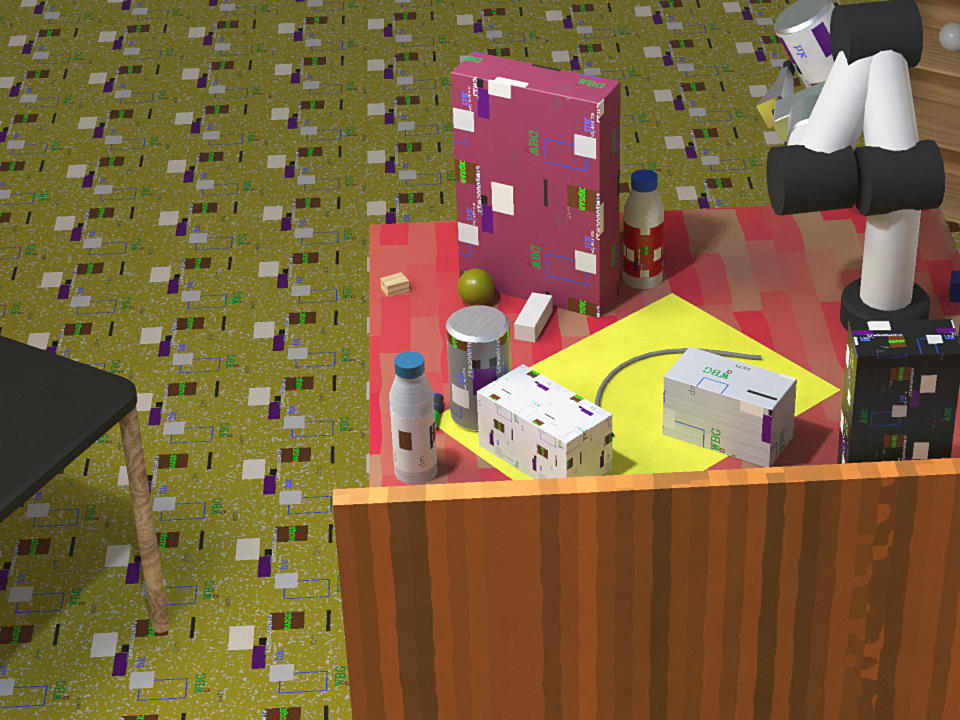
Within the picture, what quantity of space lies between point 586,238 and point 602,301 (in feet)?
0.285

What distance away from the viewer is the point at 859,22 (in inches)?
88.53

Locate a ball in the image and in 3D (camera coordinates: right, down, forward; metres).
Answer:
(476, 287), at (-0.004, -0.082, 2.400)

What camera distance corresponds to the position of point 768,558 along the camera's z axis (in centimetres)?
171.2

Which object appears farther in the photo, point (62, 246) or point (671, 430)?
point (62, 246)

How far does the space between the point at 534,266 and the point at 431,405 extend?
0.338 m

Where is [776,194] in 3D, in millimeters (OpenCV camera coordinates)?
(320, -179, 2281)

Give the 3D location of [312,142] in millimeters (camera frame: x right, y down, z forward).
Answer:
(-362, -470, 4563)

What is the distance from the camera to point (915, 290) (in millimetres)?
2363

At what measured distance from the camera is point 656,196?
2.392 m

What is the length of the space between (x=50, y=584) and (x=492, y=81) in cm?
147.3

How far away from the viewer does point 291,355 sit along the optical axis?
3.907 metres

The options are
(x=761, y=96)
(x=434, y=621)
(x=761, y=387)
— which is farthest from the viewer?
(x=761, y=96)

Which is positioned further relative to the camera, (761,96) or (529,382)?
(761,96)

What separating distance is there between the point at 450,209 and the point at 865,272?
2.059 meters

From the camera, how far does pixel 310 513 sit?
3.528 m

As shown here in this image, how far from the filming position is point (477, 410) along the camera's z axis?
7.249ft

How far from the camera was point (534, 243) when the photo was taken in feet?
7.822
